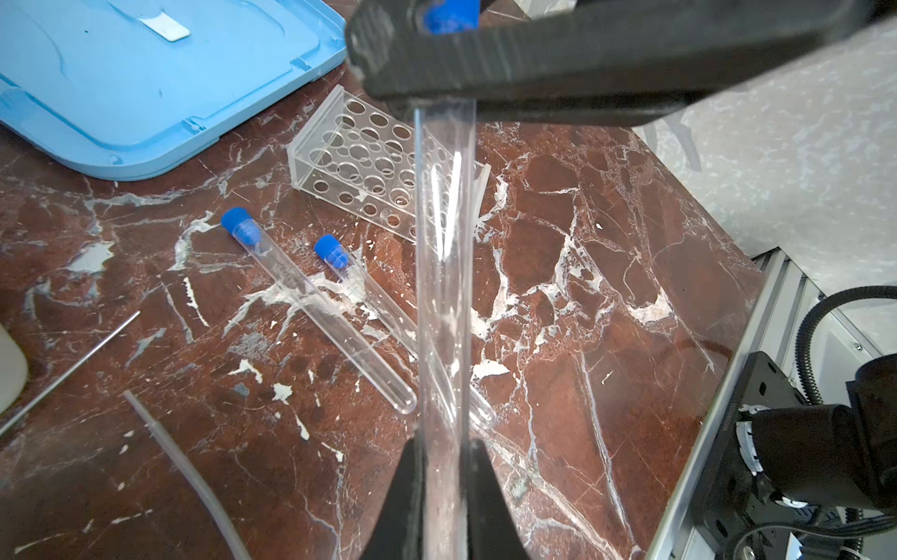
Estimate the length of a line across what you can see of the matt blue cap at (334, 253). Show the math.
Real size ≈ 2.4 cm
Edge pixels: (319, 238), (346, 265)
Size in pixels = √((346 − 319)² + (265 − 238)²) = 38 px
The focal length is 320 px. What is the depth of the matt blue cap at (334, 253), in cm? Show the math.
Depth = focal length × real size / size in pixels = 320 × 2.4 / 38 = 20.2 cm
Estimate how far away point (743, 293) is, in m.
0.372
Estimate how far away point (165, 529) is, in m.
0.142
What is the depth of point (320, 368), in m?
0.189
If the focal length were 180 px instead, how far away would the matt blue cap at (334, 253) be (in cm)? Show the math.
Depth = focal length × real size / size in pixels = 180 × 2.4 / 38 = 11.4 cm
